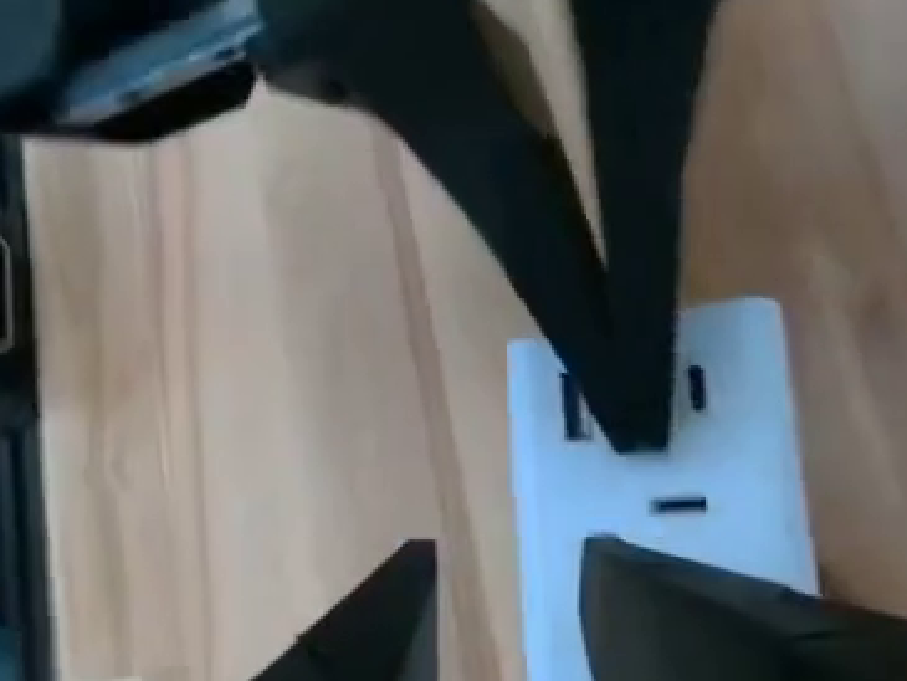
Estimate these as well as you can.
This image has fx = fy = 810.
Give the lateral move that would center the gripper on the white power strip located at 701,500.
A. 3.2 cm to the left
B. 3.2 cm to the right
B.
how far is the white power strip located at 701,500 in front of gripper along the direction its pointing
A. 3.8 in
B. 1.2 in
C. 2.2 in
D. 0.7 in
D.
